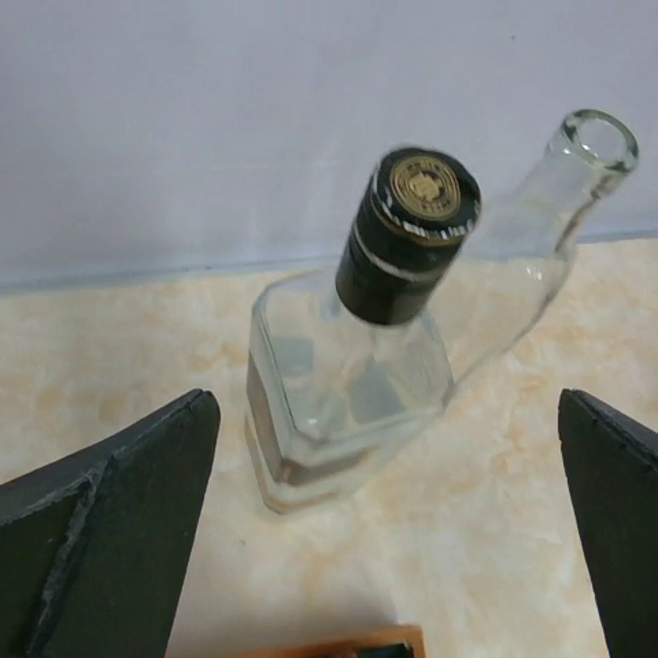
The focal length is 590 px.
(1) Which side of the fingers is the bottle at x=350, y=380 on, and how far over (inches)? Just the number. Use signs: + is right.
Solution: -0.5
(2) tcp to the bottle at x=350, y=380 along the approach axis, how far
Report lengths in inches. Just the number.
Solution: 1.3
